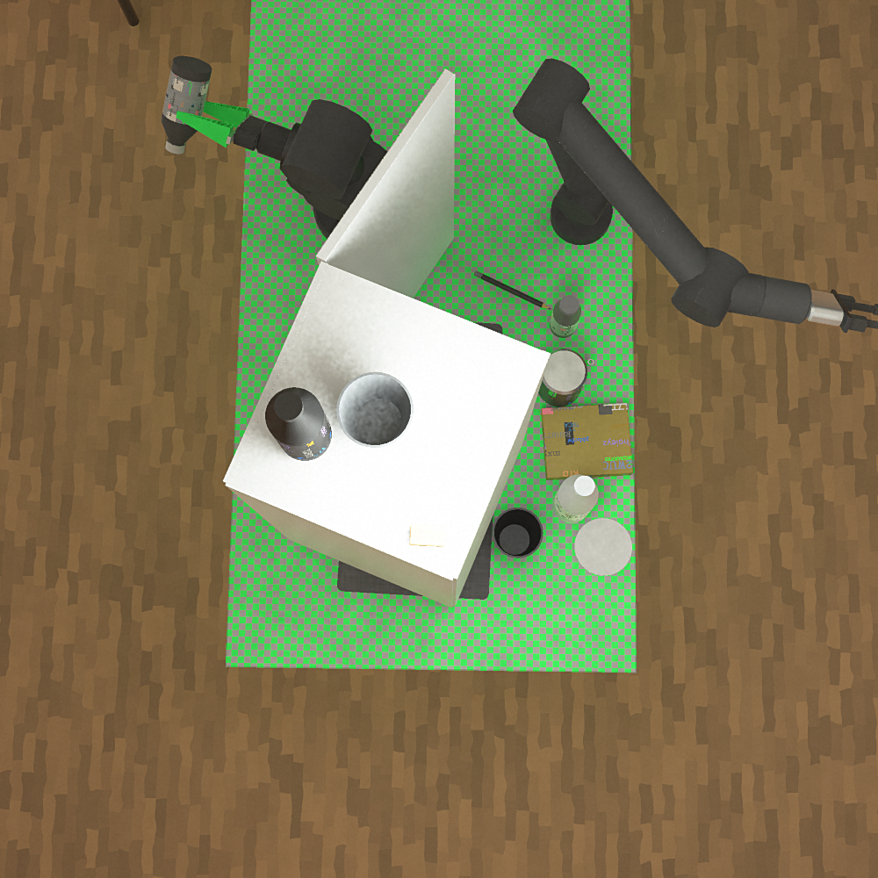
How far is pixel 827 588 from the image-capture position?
308.9 cm

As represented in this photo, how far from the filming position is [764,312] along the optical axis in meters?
1.985

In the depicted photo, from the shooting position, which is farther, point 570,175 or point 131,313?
point 131,313

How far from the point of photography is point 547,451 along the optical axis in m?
2.262

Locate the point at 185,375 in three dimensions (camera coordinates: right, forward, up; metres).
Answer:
(-0.575, 3.180, 0.144)

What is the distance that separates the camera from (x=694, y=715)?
3045 millimetres

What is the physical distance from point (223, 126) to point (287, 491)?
2.542 ft

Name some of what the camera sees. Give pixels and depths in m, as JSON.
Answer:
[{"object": "cup", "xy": [517, 532], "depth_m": 2.265}, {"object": "bottle", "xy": [575, 499], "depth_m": 2.097}]

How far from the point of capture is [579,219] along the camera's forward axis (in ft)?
7.342

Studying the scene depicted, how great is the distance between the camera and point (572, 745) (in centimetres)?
303.6

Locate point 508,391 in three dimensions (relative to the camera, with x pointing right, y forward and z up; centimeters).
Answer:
(8.2, 164.2, 5.6)

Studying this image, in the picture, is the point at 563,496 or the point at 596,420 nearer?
the point at 563,496

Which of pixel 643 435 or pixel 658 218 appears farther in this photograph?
pixel 643 435

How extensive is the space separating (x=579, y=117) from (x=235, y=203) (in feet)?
4.757

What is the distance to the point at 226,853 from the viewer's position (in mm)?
3004

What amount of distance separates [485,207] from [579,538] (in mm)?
578

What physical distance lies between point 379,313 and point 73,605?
169.5cm

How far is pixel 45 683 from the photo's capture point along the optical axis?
3.068m
